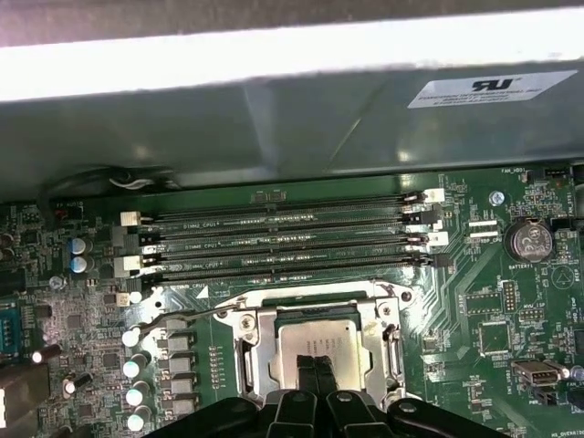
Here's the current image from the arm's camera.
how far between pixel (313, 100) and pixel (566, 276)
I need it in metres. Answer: approx. 0.187 m
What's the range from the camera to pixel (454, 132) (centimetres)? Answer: approx. 11.6 cm
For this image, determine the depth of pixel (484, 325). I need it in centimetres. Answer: approx. 18.7 cm
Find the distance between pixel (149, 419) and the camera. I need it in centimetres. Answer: approx. 17.9 cm
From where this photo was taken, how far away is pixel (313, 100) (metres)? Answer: approx. 0.077 m
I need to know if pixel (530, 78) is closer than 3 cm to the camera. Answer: no
